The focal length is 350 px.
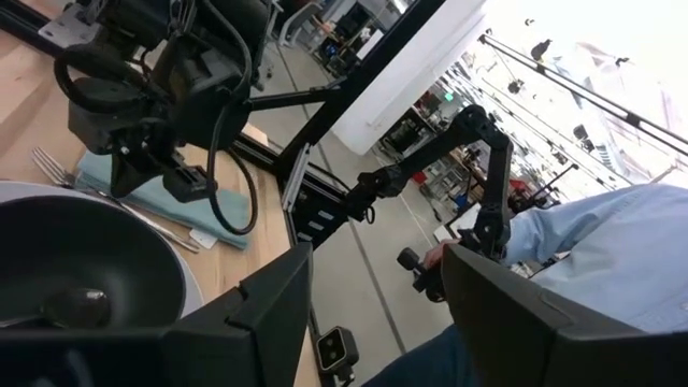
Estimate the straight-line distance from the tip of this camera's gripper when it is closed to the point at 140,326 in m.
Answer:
0.311

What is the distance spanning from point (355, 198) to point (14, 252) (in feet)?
2.398

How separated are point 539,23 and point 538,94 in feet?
2.638

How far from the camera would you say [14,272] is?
0.290 metres

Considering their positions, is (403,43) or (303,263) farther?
(403,43)

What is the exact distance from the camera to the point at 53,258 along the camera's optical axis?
1.031 feet

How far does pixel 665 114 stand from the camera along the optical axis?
3320mm

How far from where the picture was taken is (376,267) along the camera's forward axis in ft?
9.247

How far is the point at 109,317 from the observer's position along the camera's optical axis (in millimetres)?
320

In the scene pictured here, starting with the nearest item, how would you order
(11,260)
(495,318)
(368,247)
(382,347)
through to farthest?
(495,318) → (11,260) → (382,347) → (368,247)

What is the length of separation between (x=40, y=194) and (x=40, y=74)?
0.236 metres

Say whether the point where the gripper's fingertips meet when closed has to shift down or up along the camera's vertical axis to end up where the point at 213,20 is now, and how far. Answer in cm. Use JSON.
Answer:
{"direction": "up", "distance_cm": 17.2}

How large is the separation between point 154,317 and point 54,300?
80 mm

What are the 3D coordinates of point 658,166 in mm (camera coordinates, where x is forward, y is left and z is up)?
(3461, -3131, 312)

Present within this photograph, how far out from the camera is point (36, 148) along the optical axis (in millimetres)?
391

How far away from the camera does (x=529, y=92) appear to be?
13.720 feet

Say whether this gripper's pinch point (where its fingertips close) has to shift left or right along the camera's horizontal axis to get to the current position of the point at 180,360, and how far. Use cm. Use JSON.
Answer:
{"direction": "left", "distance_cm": 2.8}

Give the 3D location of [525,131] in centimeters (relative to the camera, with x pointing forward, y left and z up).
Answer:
(423.1, -217.6, 80.0)

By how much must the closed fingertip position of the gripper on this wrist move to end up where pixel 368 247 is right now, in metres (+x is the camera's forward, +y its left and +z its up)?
(2.838, -0.168, -0.409)

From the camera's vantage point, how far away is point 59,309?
0.296 meters

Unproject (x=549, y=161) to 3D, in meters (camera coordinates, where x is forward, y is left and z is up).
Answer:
(4.032, -2.365, 0.412)

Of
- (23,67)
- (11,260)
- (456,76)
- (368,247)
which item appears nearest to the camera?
(11,260)

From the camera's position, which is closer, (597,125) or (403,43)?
(403,43)

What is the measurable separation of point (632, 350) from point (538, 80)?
4.851 m

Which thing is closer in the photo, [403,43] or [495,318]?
[495,318]

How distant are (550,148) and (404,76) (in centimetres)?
196.6

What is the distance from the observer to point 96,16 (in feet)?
1.730
